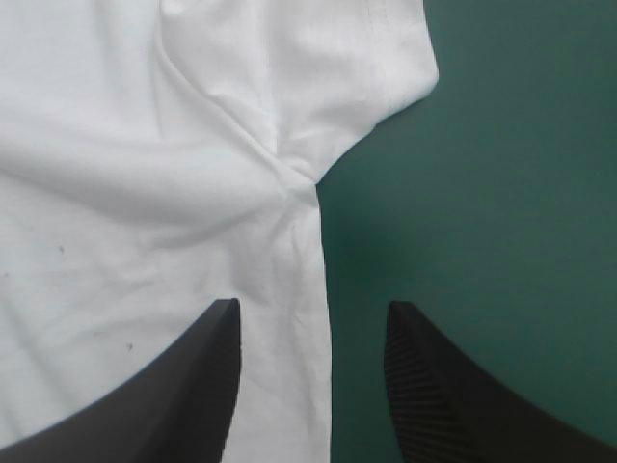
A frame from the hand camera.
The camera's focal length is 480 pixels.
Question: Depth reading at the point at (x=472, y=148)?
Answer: Approx. 20.7 cm.

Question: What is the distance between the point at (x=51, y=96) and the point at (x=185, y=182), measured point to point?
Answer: Approx. 6.9 cm.

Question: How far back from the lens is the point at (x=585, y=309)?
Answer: Approx. 21.1 cm.

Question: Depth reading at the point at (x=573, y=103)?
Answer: Approx. 20.4 cm.

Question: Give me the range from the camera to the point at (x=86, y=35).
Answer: Approx. 20.6 cm.

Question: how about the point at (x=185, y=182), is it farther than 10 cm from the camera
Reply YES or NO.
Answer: YES.

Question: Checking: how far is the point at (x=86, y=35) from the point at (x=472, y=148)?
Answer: Approx. 17.3 cm.

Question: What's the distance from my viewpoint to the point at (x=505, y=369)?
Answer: Approx. 21.4 cm.

